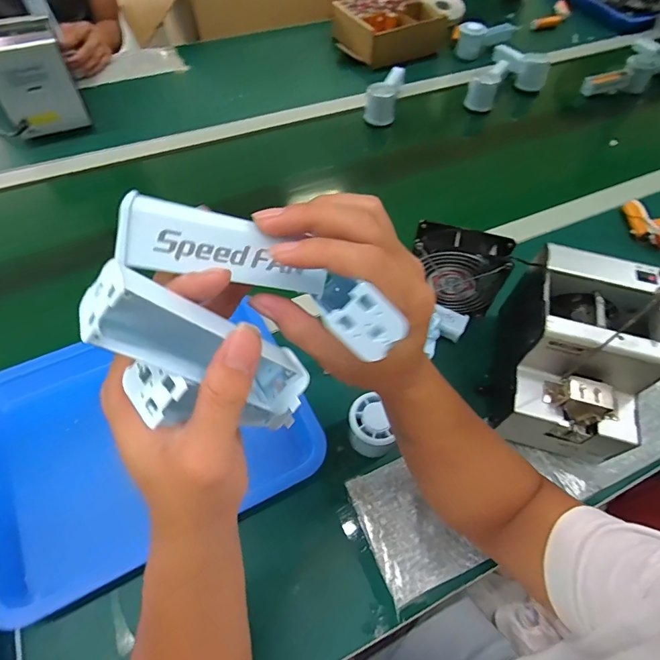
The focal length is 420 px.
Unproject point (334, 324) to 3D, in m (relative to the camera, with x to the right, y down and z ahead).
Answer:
(0.002, -0.002, 0.187)

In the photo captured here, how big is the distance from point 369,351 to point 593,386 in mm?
328

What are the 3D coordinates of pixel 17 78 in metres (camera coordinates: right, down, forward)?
(-0.517, -0.415, 0.700)

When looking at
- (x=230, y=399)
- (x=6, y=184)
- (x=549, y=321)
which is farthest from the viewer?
(x=6, y=184)

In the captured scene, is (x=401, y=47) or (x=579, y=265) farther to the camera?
(x=401, y=47)

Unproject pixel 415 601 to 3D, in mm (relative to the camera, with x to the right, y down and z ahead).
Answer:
(81, 258, 403)

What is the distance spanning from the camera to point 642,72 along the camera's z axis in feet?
3.035

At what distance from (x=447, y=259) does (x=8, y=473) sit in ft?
1.747

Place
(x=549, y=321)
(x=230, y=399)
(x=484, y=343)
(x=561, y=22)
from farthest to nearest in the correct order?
(x=561, y=22) > (x=484, y=343) > (x=549, y=321) > (x=230, y=399)

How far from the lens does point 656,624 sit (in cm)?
24.5

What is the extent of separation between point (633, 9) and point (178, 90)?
1246 mm

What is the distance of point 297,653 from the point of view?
38.2cm

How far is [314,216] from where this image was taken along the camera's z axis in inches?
7.97

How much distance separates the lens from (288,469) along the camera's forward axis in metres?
0.453

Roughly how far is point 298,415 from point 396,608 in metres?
0.205

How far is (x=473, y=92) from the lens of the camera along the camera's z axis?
34.44 inches

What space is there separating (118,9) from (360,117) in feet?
2.623

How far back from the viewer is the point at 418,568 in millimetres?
416

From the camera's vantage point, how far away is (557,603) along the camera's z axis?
0.306m

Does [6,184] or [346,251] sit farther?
[6,184]

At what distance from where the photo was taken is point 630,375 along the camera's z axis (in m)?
0.412

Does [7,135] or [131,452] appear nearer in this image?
[131,452]

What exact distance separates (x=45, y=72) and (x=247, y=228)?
76.5cm
